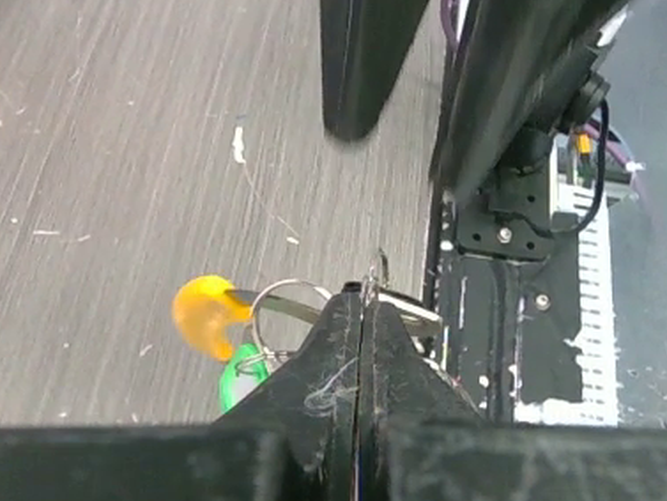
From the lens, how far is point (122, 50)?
0.563 metres

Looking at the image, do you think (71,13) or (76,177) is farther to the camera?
(71,13)

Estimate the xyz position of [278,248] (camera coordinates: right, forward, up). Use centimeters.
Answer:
(-3.8, 49.3, 0.1)

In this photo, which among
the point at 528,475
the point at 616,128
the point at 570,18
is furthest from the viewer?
the point at 616,128

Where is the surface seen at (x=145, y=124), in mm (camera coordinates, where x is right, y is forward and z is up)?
(-143, 533, 96)

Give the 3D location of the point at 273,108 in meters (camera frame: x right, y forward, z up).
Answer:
(-0.047, 0.546, 0.111)

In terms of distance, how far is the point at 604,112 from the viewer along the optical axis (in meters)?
0.490

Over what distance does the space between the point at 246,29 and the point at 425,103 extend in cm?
16.3

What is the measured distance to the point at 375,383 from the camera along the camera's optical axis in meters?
0.096

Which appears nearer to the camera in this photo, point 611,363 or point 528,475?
point 528,475

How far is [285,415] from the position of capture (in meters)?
0.086

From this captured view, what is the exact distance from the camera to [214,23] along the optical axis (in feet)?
1.910

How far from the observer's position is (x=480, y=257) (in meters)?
0.499

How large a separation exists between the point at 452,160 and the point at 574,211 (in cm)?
43.3

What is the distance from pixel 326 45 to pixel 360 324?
0.164ft

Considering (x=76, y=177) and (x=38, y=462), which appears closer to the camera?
(x=38, y=462)

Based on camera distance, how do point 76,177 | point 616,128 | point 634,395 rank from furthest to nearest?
point 616,128, point 76,177, point 634,395

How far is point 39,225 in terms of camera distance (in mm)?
489

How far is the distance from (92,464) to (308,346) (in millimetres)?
79

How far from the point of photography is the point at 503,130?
11.9 centimetres

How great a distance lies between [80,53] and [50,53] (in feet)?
0.076

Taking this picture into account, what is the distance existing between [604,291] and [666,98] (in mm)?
203

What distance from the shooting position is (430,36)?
0.592 metres
